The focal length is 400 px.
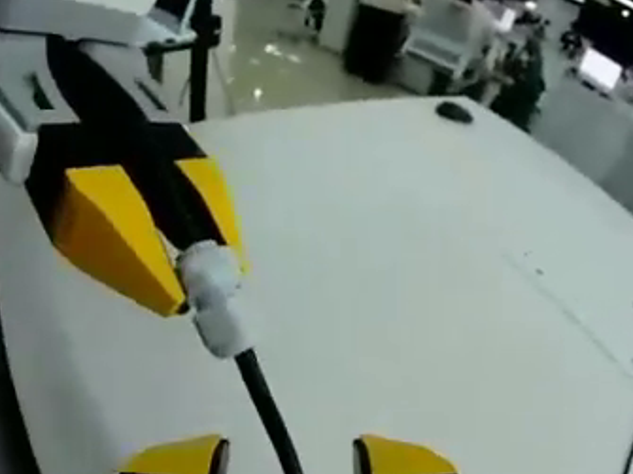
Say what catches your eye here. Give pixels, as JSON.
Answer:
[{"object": "cable gland", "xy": [214, 297]}]

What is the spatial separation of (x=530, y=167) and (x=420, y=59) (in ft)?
7.238

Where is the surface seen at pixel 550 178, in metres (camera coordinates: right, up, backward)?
(0.542, 0.135, -0.803)

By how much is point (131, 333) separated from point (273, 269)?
0.156 m

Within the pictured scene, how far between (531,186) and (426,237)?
38.9cm

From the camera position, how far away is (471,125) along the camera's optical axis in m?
0.912

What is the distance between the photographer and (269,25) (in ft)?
13.938

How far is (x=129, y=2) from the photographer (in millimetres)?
140

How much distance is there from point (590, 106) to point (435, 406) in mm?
1018

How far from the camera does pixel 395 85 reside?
11.204ft

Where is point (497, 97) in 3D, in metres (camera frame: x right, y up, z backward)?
(1.181, 0.892, -2.280)

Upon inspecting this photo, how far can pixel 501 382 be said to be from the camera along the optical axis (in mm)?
352

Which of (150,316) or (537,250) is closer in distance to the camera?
(150,316)

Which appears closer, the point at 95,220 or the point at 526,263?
the point at 95,220

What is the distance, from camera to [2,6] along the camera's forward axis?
9.5 cm

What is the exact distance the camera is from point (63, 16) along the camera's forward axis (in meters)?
0.119

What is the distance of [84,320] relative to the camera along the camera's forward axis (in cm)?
30.2

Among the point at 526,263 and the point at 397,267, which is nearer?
the point at 397,267
